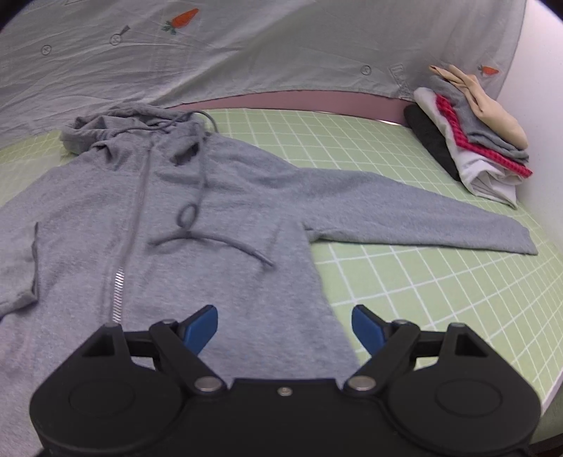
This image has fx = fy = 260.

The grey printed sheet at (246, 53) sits 42.5 cm from the camera.
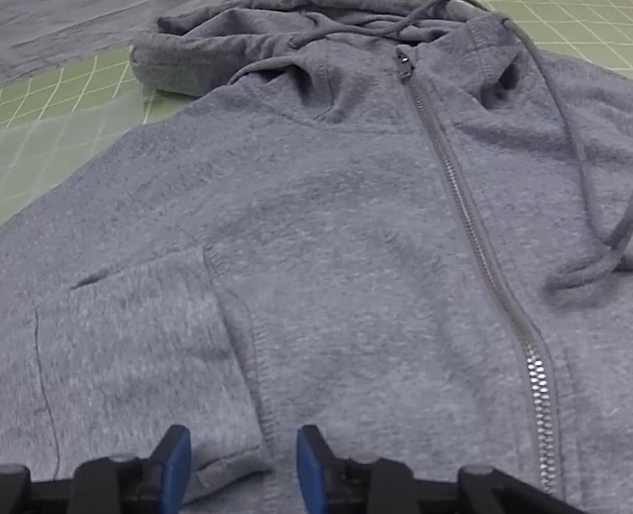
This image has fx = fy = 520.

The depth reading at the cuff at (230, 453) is 15.7 cm.
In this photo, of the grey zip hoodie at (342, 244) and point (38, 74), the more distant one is point (38, 74).
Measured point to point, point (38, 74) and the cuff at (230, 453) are 48.9 cm apart.
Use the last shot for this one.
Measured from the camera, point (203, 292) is 19.1 cm away.
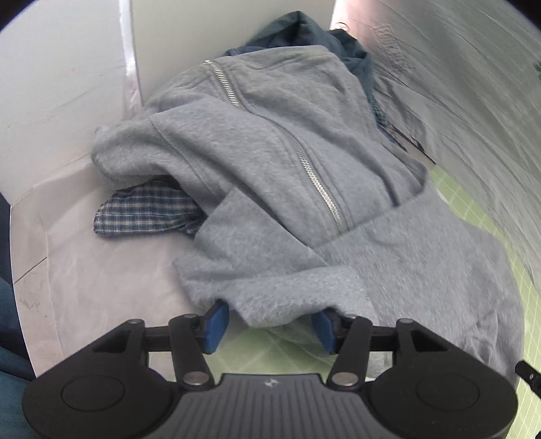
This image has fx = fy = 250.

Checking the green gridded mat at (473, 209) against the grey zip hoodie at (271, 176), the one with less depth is the grey zip hoodie.
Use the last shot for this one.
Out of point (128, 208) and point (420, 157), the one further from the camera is point (420, 157).
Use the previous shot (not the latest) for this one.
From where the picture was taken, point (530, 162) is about 26.3 cm away.
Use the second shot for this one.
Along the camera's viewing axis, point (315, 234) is 24.2 cm out.
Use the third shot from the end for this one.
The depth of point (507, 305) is 25.9 cm.
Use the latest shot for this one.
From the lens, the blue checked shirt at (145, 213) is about 23.3 cm away.
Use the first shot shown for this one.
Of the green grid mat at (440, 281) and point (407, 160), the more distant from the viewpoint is point (407, 160).
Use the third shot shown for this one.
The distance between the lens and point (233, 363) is 18.0 cm.
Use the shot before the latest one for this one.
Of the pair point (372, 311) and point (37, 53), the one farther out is point (37, 53).
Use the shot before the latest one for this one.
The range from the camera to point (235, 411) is 16.9 cm.
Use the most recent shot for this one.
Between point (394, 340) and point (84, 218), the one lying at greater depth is point (84, 218).
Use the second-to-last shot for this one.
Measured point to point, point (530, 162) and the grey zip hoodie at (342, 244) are 11.7 cm apart.
